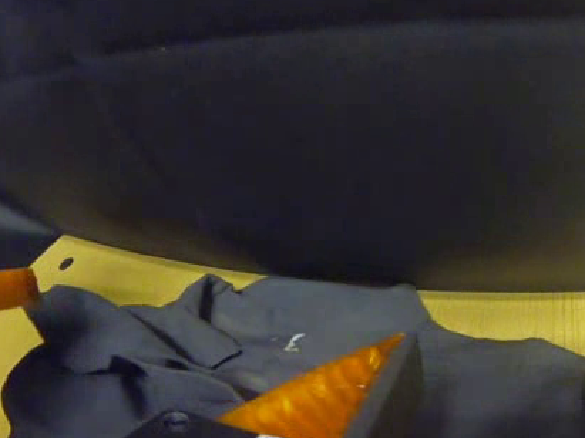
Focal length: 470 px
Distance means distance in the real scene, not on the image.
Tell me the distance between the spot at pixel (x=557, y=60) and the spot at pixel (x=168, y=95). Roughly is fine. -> roughly 18 centimetres
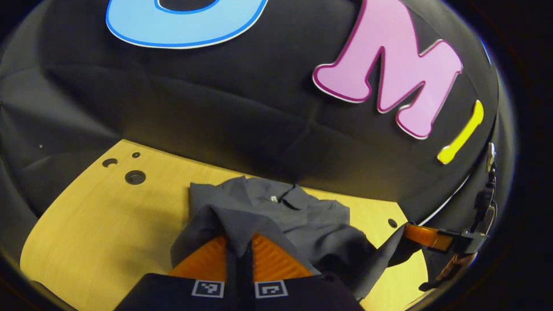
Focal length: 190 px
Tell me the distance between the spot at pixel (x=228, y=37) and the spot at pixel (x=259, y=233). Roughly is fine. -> roughly 28 centimetres
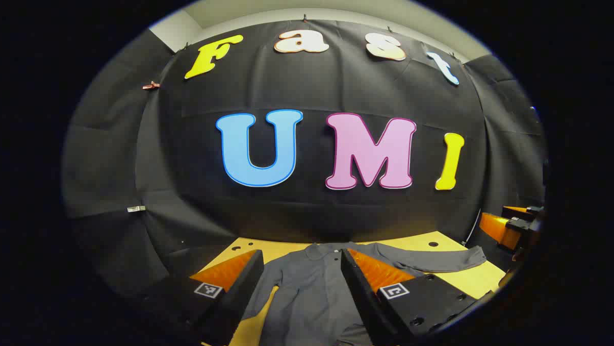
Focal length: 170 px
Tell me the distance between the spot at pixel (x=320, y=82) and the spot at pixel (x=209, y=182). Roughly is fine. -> roughly 64 centimetres
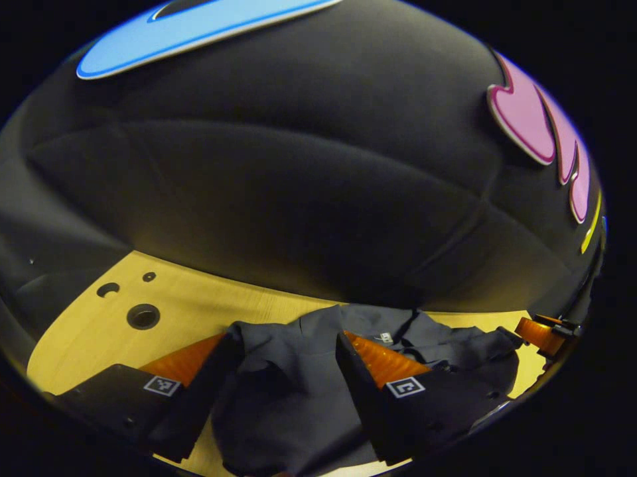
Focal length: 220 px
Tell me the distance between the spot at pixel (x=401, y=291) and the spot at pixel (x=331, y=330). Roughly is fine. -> roughly 11 centimetres
